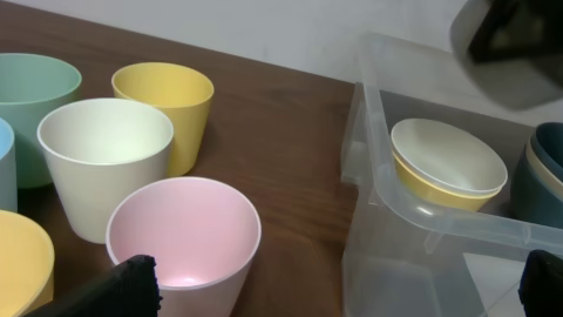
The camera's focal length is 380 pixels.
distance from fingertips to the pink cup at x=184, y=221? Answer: around 17.0 centimetres
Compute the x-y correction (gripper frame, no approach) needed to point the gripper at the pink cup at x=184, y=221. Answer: left by 9.2 centimetres; down by 7.9 centimetres
